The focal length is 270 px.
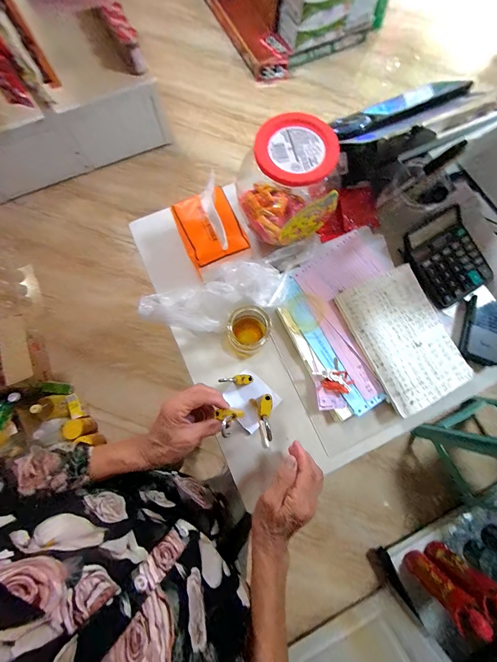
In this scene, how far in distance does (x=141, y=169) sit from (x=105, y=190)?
0.229m

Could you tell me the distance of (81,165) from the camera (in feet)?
4.845

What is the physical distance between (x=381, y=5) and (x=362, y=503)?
2661 millimetres

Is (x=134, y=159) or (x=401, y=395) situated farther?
(x=134, y=159)

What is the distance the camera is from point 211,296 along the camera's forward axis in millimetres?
426

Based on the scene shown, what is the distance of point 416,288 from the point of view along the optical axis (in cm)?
43.5

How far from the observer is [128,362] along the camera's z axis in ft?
4.223

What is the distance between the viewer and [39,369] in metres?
1.178

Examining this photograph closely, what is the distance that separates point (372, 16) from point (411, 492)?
8.486 feet

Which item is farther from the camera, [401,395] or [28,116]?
[28,116]

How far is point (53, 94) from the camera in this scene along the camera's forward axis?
1.116 meters

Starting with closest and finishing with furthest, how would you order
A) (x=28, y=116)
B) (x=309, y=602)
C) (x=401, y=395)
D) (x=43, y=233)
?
1. (x=401, y=395)
2. (x=309, y=602)
3. (x=28, y=116)
4. (x=43, y=233)

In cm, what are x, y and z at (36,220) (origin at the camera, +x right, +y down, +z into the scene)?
(-112.6, -58.9, 144.5)

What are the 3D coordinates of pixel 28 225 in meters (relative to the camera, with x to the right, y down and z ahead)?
(-1.221, -0.585, 1.506)

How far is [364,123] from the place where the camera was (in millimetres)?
393

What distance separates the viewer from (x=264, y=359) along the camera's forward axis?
0.426 m

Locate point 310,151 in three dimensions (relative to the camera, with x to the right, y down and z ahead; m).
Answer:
(0.076, -0.220, 0.332)

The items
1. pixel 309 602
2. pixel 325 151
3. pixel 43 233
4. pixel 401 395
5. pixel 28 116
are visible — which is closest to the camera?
pixel 325 151

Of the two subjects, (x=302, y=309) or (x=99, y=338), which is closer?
(x=302, y=309)

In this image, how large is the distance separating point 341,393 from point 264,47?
221.3 centimetres

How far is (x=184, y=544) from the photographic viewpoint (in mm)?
292

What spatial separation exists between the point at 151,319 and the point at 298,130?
3.749 feet

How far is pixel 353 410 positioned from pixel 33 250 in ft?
5.751
